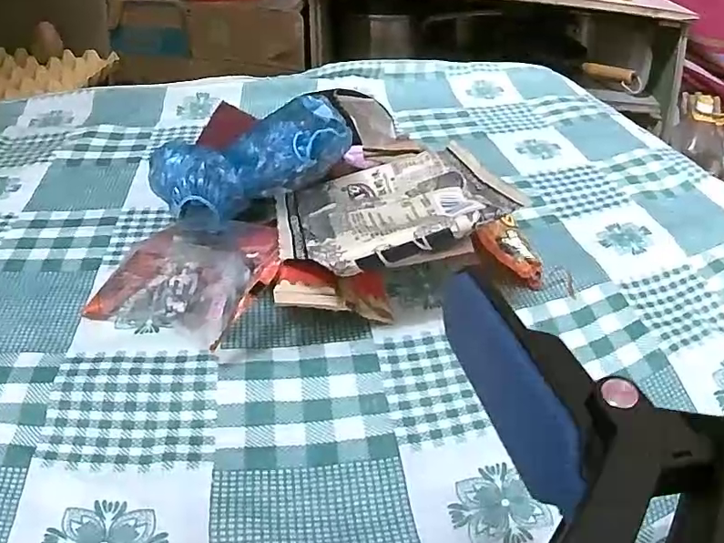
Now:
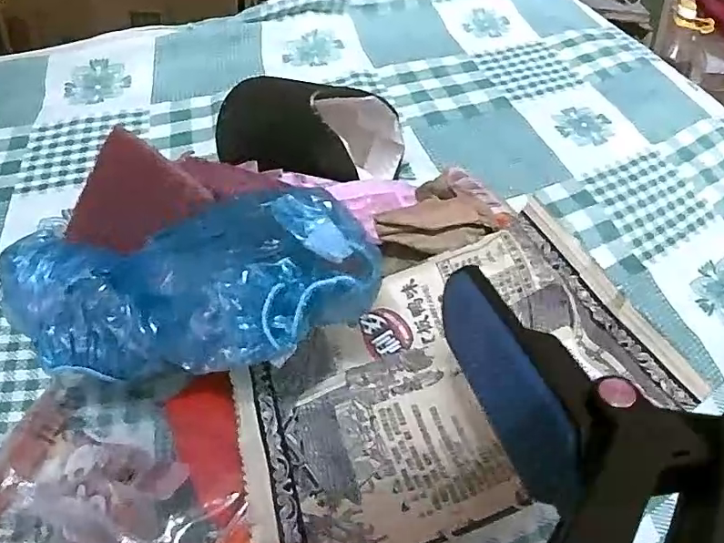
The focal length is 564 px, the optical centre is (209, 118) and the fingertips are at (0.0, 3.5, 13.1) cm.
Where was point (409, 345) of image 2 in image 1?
[371, 195]
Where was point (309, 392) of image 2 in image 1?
[315, 211]
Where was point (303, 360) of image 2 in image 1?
[314, 201]
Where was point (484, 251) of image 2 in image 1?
[418, 158]
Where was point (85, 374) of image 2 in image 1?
[195, 212]
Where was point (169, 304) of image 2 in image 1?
[250, 161]
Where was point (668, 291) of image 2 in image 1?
[575, 234]
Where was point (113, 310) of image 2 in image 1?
[220, 164]
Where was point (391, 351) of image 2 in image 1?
[361, 198]
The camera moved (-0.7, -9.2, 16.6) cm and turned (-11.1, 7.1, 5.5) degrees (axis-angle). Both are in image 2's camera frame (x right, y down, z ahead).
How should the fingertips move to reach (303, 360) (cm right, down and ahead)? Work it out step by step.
Match in image 1: (314, 201)
Lens distortion: large, but it has little effect on this depth
Without the rotation = (314, 201) rotated by (11.1, -7.1, -5.5) degrees = (244, 84)
Shift in y = 84 - 360 = -276 px
Pixels from centre = 84 - 118 = -34 px
Depth = (focal length · move down - pixels from centre · move ahead) / shift = (564 · (-9.2) - (-34) · 16.6) / (-276) = (-5188.8 - (-564.4)) / (-276) = -4624.4 / (-276) = 16.8 cm
Right of the camera ≈ 3.0 cm
Down from the camera ≈ 7.8 cm
Offset = (right, down, depth) - fingertips = (3.0, 7.8, 16.8) - (0.0, 3.5, 13.1) = (3.0, 4.3, 3.7) cm
Would the fingertips close on that exact spot? no
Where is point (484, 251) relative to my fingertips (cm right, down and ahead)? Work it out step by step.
Match in image 1: (418, 158)
Lens distortion: large, but it has little effect on this depth
Without the rotation = (418, 158) rotated by (11.1, -7.1, -5.5) degrees = (340, 32)
Shift in y = 32 - 251 = -219 px
Pixels from centre = 32 - 118 = -86 px
Depth = (focal length · move down - pixels from centre · move ahead) / shift = (564 · (-9.2) - (-86) · 16.6) / (-219) = (-5188.8 - (-1427.6)) / (-219) = -3761.2 / (-219) = 17.2 cm
Right of the camera ≈ 9.4 cm
Down from the camera ≈ 4.6 cm
Offset = (right, down, depth) - fingertips = (9.4, 4.6, 17.2) - (0.0, 3.5, 13.1) = (9.4, 1.1, 4.1) cm
Would the fingertips close on that exact spot? no
